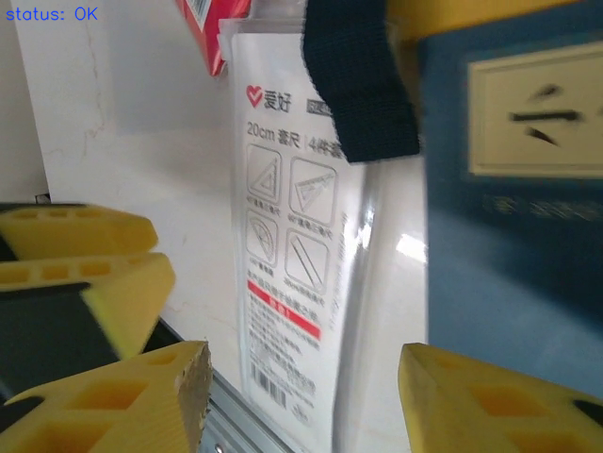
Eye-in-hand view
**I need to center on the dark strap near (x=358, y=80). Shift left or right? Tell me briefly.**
My answer: right.

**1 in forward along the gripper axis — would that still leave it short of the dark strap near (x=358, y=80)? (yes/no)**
yes

